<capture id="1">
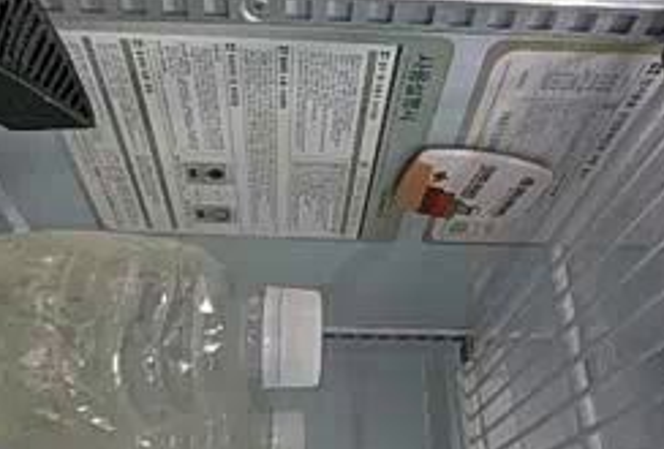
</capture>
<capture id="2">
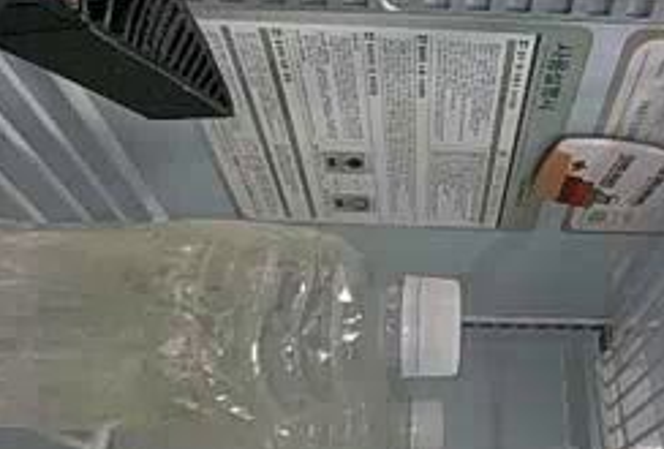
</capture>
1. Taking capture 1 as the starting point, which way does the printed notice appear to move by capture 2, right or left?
Right.
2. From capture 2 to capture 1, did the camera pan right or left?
Right.
